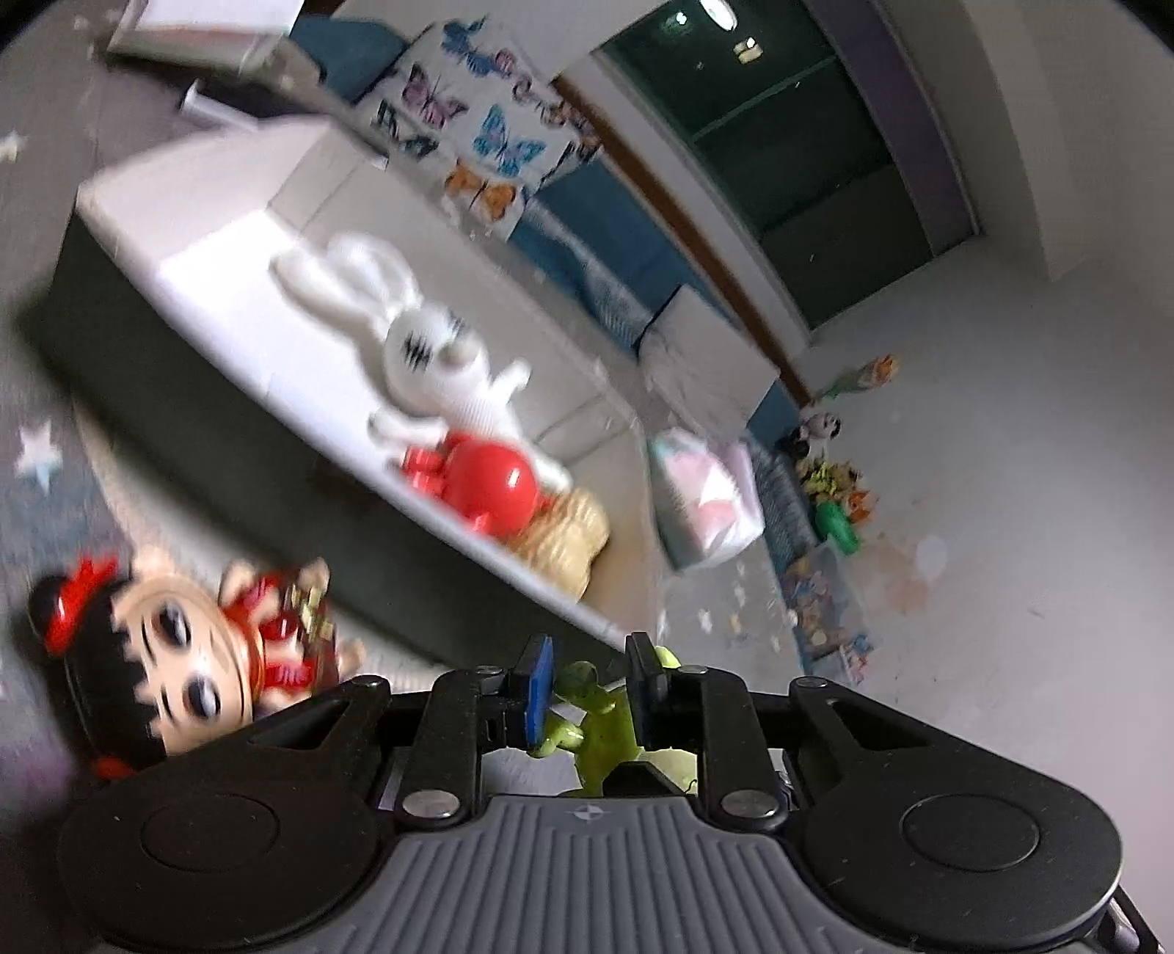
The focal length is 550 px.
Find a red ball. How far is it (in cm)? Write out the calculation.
Location: (491, 485)
Endpoints: (445, 463), (536, 508)
Apparent size = √((536 - 445)² + (508 - 463)²) = 102 px
True size ≈ 4.7 cm
Depth = focal length · true size / apparent size = 550 · 4.7 / 102 = 25.3 cm
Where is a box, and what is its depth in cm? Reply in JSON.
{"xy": [165, 312], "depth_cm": 10.6}
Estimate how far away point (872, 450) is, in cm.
234.3
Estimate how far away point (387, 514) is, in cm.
15.6
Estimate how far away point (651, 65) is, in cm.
182.5
